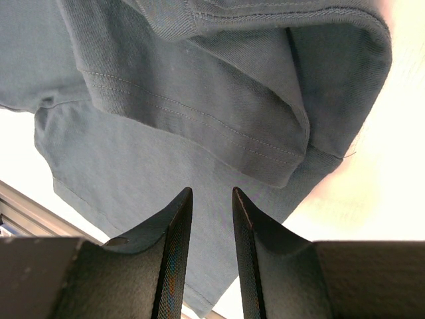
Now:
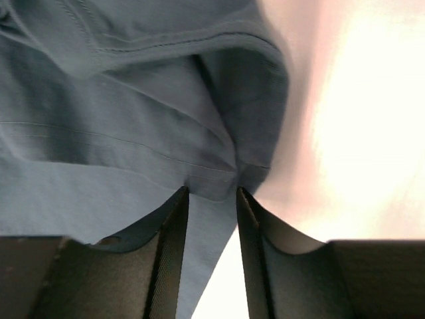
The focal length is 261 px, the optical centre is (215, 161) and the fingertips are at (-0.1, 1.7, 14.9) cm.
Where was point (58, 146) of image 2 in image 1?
[135, 104]
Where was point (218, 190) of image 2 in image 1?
[280, 174]
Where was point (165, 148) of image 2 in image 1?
[235, 122]
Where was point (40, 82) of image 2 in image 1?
[129, 41]
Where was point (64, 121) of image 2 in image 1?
[142, 82]
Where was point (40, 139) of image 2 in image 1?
[121, 94]
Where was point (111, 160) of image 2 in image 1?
[177, 127]
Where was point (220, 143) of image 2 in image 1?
[296, 125]
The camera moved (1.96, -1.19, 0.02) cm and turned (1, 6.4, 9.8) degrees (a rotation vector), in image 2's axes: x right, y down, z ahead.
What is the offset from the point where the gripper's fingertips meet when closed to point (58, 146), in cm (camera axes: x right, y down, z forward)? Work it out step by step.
Match in image 1: (135, 104)
Lens distortion: small
With the camera's turn undone = (135, 104) rotated by (-1, -6.4, -9.8) degrees = (94, 124)
Shift in x = 94 − 58 = 36 px
Pixels from centre = 94 − 215 = -121 px
Depth = (focal length × move right − pixels from centre × move ahead) ÷ shift = (261 × 1.96 − (-121) × 0.02) ÷ 36 = (511.56 − (-2.42)) ÷ 36 = 513.98 ÷ 36 = 14.3 cm
Right of the camera = (x − centre x) × depth ÷ focal length = (58 − 215) × 14.3 ÷ 261 = -8.6 cm
Down from the camera = (y − centre y) × depth ÷ focal length = (146 − 161) × 14.3 ÷ 261 = -0.8 cm
From the fingertips = (right, down, depth) − fingertips = (-8.6, -0.8, 14.3) − (-0.1, 1.7, 14.9) = (-8.5, -2.5, -0.6) cm
Between the fingers? no
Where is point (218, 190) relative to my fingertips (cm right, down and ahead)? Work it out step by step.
Match in image 1: (280, 174)
Lens distortion: small
With the camera's turn undone = (280, 174) rotated by (-1, -6.4, -9.8) degrees = (252, 170)
Shift in x = 252 − 218 = 34 px
Pixels from centre = 252 − 215 = 37 px
Depth = (focal length × move right − pixels from centre × move ahead) ÷ shift = (261 × 1.96 − 37 × 0.02) ÷ 34 = (511.56 − 0.74) ÷ 34 = 510.82 ÷ 34 = 15.0 cm
Right of the camera = (x − centre x) × depth ÷ focal length = (218 − 215) × 15.0 ÷ 261 = 0.2 cm
Down from the camera = (y − centre y) × depth ÷ focal length = (190 − 161) × 15.0 ÷ 261 = 1.7 cm
From the fingertips = (right, down, depth) − fingertips = (0.2, 1.7, 15.0) − (-0.1, 1.7, 14.9) = (0.3, 0.0, 0.1) cm
Between the fingers? yes
